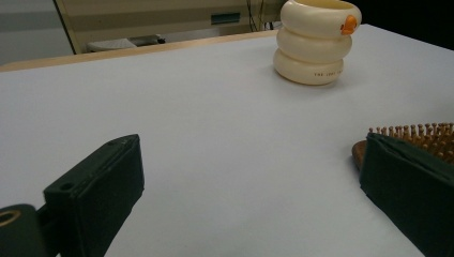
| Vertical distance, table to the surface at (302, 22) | 8 centimetres. |
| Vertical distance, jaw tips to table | 8 centimetres. |
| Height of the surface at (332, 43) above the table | 6 centimetres. |
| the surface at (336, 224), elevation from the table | 0 centimetres. |
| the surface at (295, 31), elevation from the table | 7 centimetres. |
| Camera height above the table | 15 centimetres. |
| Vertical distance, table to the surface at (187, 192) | 0 centimetres. |
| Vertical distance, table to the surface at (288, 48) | 5 centimetres. |
